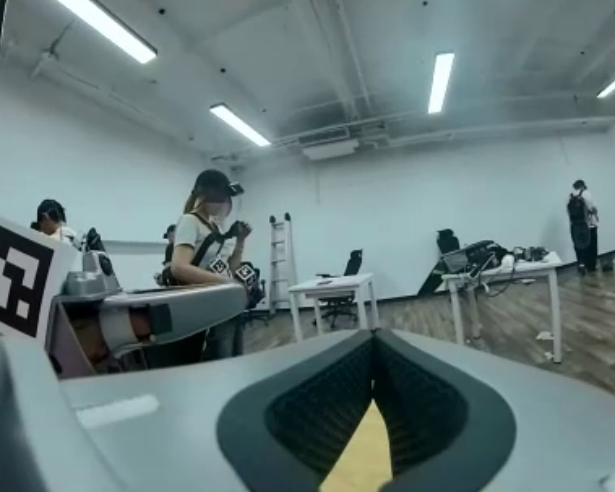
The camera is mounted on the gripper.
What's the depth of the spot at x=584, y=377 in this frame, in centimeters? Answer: 82
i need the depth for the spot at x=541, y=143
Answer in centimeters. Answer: 285
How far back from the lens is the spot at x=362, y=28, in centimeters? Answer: 218
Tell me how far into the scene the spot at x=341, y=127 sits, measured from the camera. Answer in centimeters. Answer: 359
